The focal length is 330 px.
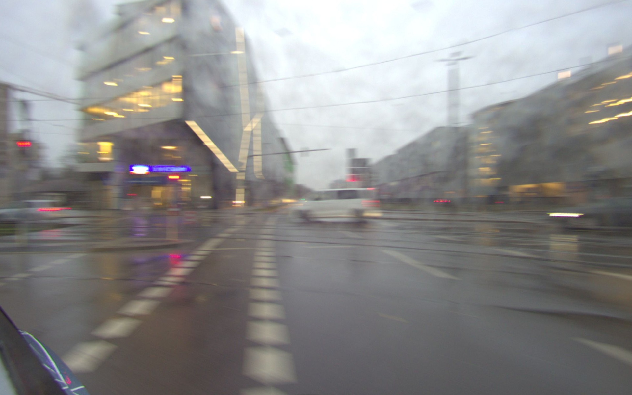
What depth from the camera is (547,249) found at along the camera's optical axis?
883 cm

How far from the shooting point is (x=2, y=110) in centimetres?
4140

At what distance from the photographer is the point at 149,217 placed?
2529cm

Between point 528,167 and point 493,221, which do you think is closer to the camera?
point 493,221

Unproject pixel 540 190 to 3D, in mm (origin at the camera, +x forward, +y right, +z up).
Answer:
(70174, 49050, 1184)

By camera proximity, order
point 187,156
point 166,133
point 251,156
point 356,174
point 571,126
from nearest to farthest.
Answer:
point 251,156, point 356,174, point 166,133, point 187,156, point 571,126

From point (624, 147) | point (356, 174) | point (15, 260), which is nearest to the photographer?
point (15, 260)

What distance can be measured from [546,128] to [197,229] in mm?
74691

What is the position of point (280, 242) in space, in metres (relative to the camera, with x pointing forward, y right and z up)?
(10.47, -0.97, -1.44)

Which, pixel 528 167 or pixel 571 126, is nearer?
pixel 571 126

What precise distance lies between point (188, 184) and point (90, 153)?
489 inches

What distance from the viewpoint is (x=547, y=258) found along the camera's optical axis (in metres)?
7.39

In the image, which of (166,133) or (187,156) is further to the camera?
(187,156)

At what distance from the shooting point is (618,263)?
664cm

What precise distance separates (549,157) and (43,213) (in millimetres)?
79663

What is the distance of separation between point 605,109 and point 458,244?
207 feet

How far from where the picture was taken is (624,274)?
5780 millimetres

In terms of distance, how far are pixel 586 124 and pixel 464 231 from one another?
68001 millimetres

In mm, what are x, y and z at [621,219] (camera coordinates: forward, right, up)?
(13778, 13012, -925)

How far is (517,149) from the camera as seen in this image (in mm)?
75983

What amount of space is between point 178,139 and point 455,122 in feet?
97.4

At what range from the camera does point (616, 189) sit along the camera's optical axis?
167 feet

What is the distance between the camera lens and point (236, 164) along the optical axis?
4610 centimetres
